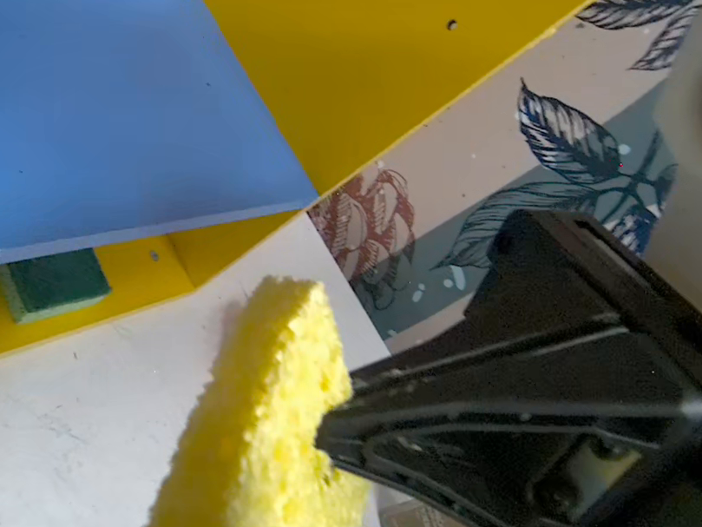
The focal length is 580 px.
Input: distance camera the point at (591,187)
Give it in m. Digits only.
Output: 0.734
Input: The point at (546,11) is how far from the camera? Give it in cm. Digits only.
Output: 37.1
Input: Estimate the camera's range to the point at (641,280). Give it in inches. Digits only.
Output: 7.6
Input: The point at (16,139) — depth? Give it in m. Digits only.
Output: 0.208
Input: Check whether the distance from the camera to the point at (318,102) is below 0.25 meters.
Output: no
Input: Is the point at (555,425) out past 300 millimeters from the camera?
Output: no
